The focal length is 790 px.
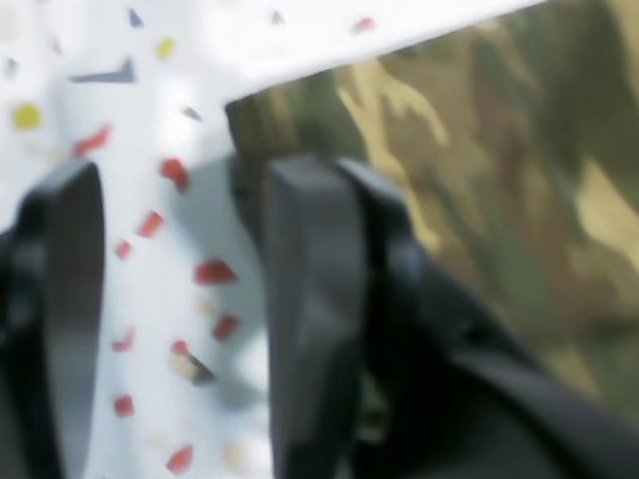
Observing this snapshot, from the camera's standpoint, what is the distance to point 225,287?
256 mm

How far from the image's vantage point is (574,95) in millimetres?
233

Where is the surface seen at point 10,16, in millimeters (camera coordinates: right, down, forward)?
(-108, -78, 264)

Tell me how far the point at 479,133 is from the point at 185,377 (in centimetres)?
12.1

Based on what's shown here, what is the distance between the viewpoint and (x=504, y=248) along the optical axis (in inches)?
9.32

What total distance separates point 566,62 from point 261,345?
12.2 cm

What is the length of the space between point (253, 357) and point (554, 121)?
11.5 cm

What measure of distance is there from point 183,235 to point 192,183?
0.057 feet

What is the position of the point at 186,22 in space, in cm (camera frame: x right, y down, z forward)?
(-4.4, -7.0, 25.4)

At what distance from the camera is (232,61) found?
252 millimetres

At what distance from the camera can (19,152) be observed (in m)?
0.265

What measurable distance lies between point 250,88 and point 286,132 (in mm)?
26

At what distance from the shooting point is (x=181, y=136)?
0.840 feet

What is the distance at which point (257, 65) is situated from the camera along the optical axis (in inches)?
9.89

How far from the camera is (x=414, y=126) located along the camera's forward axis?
0.234 meters

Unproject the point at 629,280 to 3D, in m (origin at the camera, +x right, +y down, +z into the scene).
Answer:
(0.086, 0.012, 0.235)

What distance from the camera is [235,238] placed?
0.255 meters
